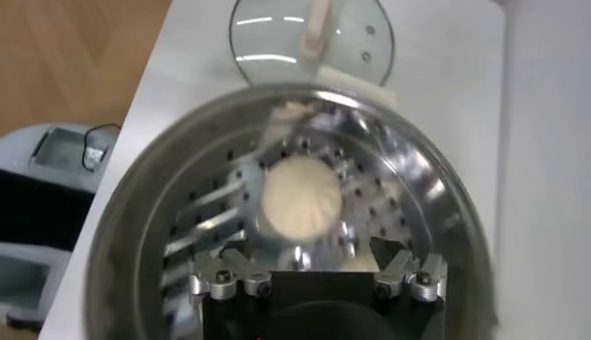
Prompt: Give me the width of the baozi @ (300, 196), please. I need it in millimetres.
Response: 72 millimeters

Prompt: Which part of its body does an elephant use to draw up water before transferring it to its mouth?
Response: An elephant uses its trunk to draw up water.

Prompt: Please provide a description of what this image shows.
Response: The image shows a black and silver gripper above a round metal steamer with holes in its base, which holds a pale, rounded bun, while a transparent lid lies on the white surface beyond it.

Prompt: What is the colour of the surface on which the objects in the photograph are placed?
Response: The objects are placed on a white surface.

